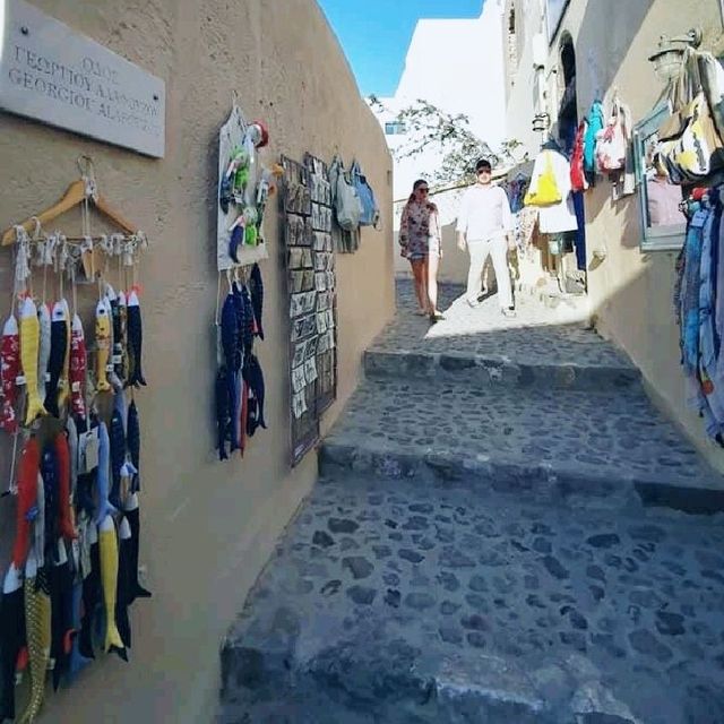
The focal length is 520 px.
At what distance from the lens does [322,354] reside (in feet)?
8.53

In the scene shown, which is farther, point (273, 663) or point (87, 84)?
point (273, 663)

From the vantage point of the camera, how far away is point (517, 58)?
35.3 feet

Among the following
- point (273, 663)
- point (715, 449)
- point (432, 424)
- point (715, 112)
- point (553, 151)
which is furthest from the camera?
point (553, 151)

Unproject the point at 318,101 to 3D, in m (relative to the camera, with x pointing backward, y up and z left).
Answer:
(-2.60, 1.31, 0.22)

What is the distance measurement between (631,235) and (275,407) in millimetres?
2685

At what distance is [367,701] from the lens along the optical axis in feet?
4.93

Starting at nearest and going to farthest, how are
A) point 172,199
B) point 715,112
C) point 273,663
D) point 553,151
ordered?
point 172,199, point 273,663, point 715,112, point 553,151

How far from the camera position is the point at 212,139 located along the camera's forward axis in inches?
57.6

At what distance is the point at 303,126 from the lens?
2350 mm

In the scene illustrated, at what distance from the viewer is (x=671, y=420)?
2.79 meters

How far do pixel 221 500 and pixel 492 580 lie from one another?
101cm

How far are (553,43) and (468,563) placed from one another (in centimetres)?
644

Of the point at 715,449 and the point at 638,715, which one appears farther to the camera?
the point at 715,449

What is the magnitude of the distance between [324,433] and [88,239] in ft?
6.22

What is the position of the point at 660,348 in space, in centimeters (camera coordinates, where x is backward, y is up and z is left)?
(-294, 7, -169)

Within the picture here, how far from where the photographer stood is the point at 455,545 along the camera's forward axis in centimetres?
208

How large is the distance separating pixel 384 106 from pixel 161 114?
12991mm

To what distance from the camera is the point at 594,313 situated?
4.58m

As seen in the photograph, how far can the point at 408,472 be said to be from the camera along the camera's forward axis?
2535 mm

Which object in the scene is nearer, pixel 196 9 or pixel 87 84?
pixel 87 84

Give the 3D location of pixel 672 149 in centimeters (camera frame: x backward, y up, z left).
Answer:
(-209, 85, -125)

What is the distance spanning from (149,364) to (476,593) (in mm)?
1336
